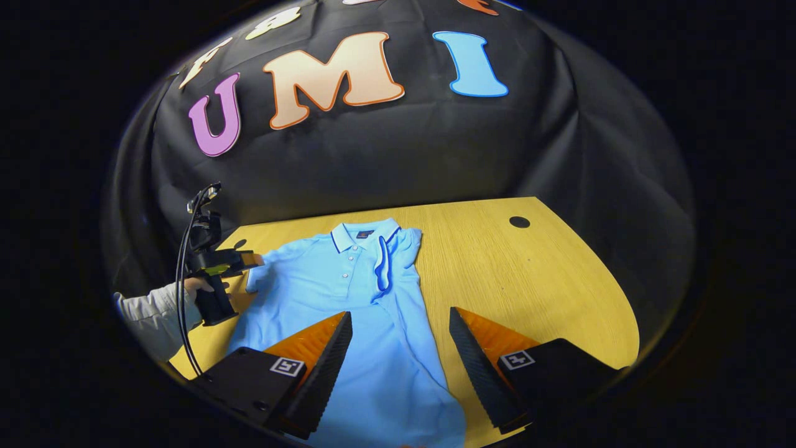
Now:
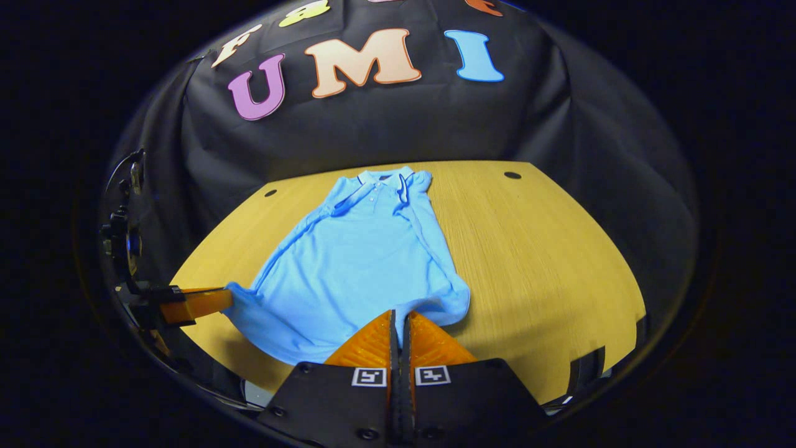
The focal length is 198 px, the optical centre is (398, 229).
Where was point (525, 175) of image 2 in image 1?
[532, 219]
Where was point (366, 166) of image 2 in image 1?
[346, 213]
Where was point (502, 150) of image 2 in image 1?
[505, 185]
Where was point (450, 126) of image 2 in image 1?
[443, 158]
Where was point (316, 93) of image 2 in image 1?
[274, 123]
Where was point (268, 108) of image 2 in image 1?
[226, 143]
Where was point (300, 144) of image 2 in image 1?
[266, 186]
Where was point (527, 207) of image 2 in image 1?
[540, 277]
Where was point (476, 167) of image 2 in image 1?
[476, 211]
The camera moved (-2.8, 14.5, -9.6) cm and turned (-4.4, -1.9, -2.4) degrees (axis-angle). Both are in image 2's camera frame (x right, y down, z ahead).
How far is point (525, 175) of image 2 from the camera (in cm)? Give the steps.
Match in image 1: (532, 219)
Lens distortion: too large to triangulate
Depth ≈ 51.6 cm
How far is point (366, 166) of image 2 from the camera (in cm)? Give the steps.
Match in image 1: (346, 213)
Lens distortion: too large to triangulate
Depth ≈ 68.4 cm
